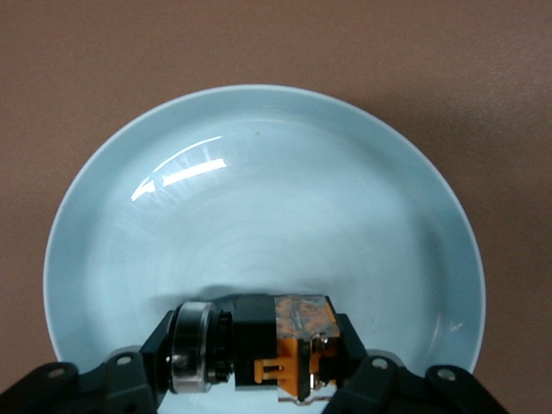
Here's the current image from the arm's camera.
what is distance of the blue plate located at 130,216 to the camera
Answer in inches.

5.9 inches

Distance of the blue plate located at 130,216 relative to the orange switch located at 280,347 (inches)?

3.4 inches

What is the distance between the camera and the spot at pixel 169,332 (inches)?

5.3 inches

Judging from the image, how far is the spot at pixel 448,75 from the spot at pixel 72,86 (inches)?

6.4 inches

Checking: how far is the orange switch located at 280,347 from my camera right now (inches)?

4.7 inches

How far is it from the spot at pixel 222,222 over to the spot at pixel 169,332 (inches)?

2.0 inches

the camera and the spot at pixel 448,75 more than 10 inches apart?

no

